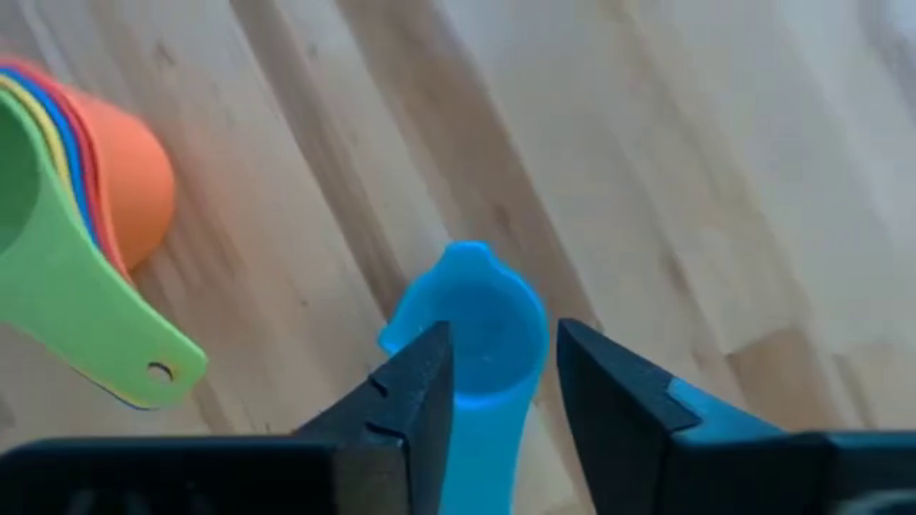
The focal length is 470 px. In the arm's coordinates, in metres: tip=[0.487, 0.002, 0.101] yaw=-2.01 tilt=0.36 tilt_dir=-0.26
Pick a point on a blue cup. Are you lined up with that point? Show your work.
Blue cup: pixel (473, 293)
Going straight down, the gripper lands at: (505, 305)
Error right in the image ≈ -0.013 m
Error up in the image ≈ 0.004 m
Image right, in the arm's axes = (cos(yaw), sin(yaw)) = (cos(-2.01), sin(-2.01)) = (-0.425, -0.905)
Image up, in the arm's axes = (-sin(yaw), cos(yaw)) = (0.905, -0.425)
Move = error right × image right + error up × image up = -0.013 × (-0.425, -0.905) + 0.004 × (0.905, -0.425) = (0.009, 0.010) m
New position = tip + move = (0.487, 0.002) + (0.009, 0.010) = (0.496, 0.012) m
Distance to move = √(0.009² + 0.010²) = 0.013 m
Lined up (within 0.02 m)? 0.013 < 0.02, so yes
